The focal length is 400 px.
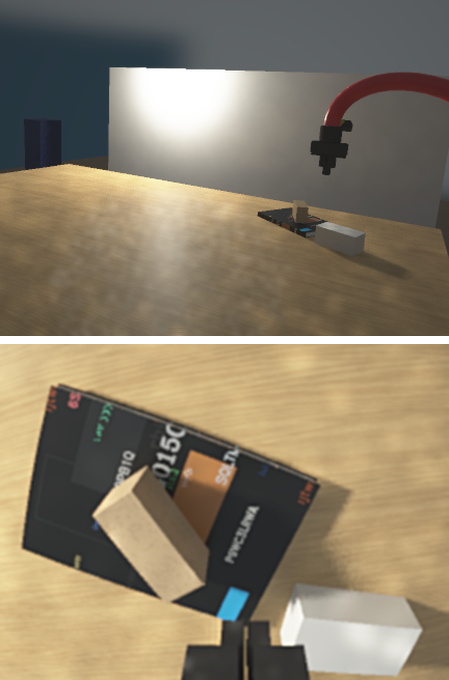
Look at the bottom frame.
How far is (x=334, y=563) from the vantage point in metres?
0.328

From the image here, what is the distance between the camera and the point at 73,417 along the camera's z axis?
27.1 centimetres

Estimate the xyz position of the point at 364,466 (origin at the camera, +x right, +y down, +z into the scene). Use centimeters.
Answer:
(10.6, -3.6, 29.3)

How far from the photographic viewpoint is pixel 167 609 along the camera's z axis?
35.3cm

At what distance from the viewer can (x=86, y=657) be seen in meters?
0.383

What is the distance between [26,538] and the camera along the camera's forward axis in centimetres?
31.2

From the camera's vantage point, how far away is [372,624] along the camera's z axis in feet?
0.976

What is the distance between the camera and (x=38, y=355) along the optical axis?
0.265 m

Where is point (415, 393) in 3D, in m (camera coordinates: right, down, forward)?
(0.139, -0.090, 0.268)

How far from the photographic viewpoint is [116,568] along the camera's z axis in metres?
0.320

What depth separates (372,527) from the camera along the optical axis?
31.3 centimetres
